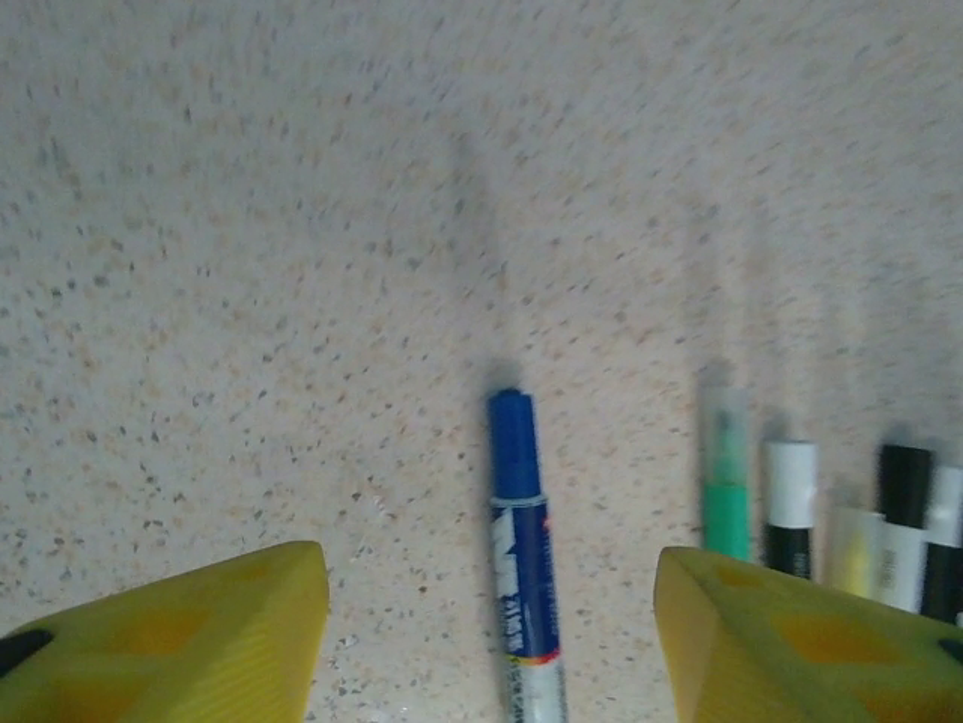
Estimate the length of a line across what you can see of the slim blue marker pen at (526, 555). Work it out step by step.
Actual size ≈ 1.9 cm
Endpoints: (493, 559), (551, 553)
Apparent size = √((551 − 493)² + (559 − 553)²) = 58 px
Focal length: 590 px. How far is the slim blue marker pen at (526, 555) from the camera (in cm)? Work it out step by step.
Depth = focal length × actual size ÷ apparent size = 590 × 1.9 ÷ 58 = 19.3 cm
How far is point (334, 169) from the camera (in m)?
0.192
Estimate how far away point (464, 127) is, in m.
0.202
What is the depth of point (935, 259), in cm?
24.8
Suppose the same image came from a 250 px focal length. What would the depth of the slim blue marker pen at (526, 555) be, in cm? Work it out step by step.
Depth = focal length × actual size ÷ apparent size = 250 × 1.9 ÷ 58 = 8.2 cm
